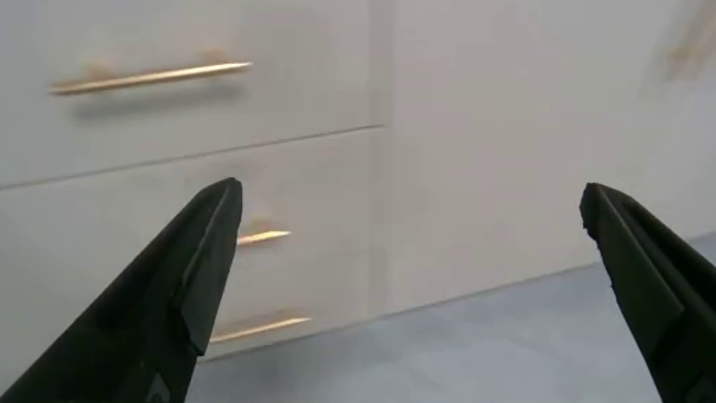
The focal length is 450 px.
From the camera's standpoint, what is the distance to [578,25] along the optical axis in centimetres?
46.8

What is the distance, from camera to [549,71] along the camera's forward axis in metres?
0.503

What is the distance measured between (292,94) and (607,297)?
0.860 m

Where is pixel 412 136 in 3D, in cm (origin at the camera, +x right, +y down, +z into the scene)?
(6.3, -7.5, 51.9)

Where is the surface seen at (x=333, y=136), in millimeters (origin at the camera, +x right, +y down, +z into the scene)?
(-26, -70, 489)

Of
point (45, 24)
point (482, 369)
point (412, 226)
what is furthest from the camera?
point (482, 369)

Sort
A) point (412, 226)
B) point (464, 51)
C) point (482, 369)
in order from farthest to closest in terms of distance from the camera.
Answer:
point (482, 369) > point (412, 226) > point (464, 51)

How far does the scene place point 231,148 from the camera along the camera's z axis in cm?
46.6

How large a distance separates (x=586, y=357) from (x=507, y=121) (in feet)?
1.984

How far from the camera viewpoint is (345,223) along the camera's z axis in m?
0.593

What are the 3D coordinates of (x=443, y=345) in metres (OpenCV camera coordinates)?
(0.176, 0.294, 0.912)

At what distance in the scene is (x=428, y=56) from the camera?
1.476 feet

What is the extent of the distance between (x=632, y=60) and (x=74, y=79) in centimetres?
58.4

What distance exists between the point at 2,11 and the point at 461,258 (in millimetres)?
624

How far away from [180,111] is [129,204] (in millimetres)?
128

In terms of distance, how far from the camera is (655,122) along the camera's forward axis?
624mm

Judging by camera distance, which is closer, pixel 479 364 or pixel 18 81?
pixel 18 81

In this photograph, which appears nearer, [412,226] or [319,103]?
[319,103]

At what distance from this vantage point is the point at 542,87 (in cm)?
52.0

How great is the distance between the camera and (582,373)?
2.834ft

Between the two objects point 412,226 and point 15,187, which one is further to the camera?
point 412,226

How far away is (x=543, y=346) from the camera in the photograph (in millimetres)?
902

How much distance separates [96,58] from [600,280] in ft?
3.337
